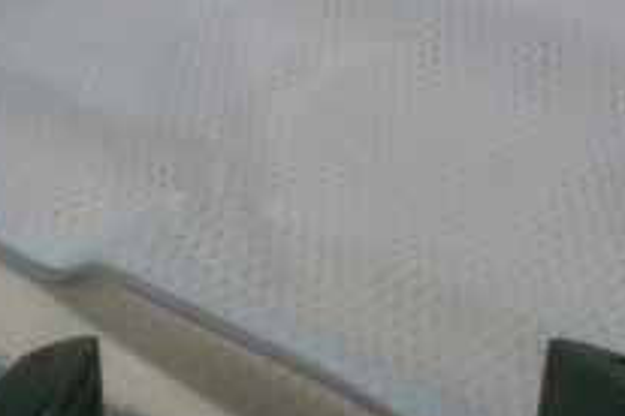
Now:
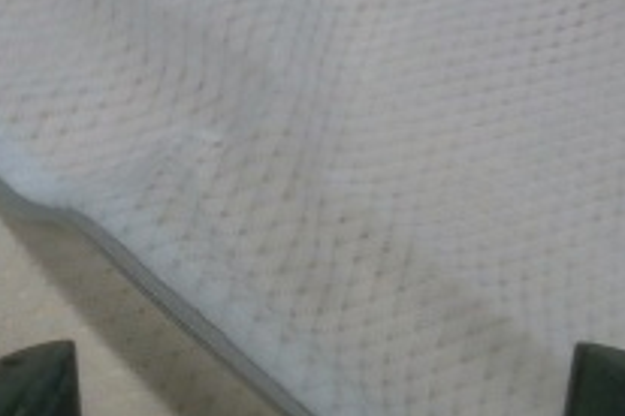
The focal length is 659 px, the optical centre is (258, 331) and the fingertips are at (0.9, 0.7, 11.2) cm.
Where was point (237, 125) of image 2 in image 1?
[194, 186]
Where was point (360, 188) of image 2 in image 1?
[294, 209]
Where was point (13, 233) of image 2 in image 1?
[52, 296]
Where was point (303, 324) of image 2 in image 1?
[270, 306]
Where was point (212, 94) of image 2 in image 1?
[173, 171]
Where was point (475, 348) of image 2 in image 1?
[404, 298]
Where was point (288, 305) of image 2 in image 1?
[256, 295]
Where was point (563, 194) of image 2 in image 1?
[449, 179]
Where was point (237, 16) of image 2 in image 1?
[178, 114]
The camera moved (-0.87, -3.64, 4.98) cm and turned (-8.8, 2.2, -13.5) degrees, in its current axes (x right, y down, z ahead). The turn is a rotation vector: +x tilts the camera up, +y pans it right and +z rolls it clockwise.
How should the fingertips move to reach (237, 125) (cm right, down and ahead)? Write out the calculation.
In image 1: (194, 186)
Lens distortion: small
With the camera's turn undone = (194, 186) rotated by (8.8, -2.2, 13.5) degrees = (215, 61)
Parallax in y = 61 - 125 = -64 px
Pixels from centre = 61 - 331 = -270 px
Depth = (focal length * move down - pixels from centre * move ahead) / parallax = (659 * (-3.64) - (-270) * 4.98) / (-64) = (-2398.76 - (-1344.6)) / (-64) = -1054.16 / (-64) = 16.5 cm
Right of the camera = (x - centre x) * depth / focal length = (237 - 258) * 16.5 / 659 = -0.5 cm
Down from the camera = (y - centre y) * depth / focal length = (125 - 331) * 16.5 / 659 = -5.2 cm
From the fingertips = (right, down, depth) - fingertips = (-0.5, -5.2, 16.5) - (0.9, 0.7, 11.2) = (-1.4, -5.9, 5.3) cm
Between the fingers? no
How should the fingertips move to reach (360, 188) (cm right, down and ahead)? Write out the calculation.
In image 1: (294, 209)
Lens distortion: small
With the camera's turn undone = (294, 209) rotated by (8.8, -2.2, 13.5) degrees = (311, 111)
Parallax in y = 111 - 188 = -77 px
Pixels from centre = 111 - 331 = -220 px
Depth = (focal length * move down - pixels from centre * move ahead) / parallax = (659 * (-3.64) - (-220) * 4.98) / (-77) = (-2398.76 - (-1095.6)) / (-77) = -1303.16 / (-77) = 16.9 cm
Right of the camera = (x - centre x) * depth / focal length = (360 - 258) * 16.9 / 659 = 2.6 cm
Down from the camera = (y - centre y) * depth / focal length = (188 - 331) * 16.9 / 659 = -3.7 cm
From the fingertips = (right, down, depth) - fingertips = (2.6, -3.7, 16.9) - (0.9, 0.7, 11.2) = (1.7, -4.4, 5.7) cm
Between the fingers? no
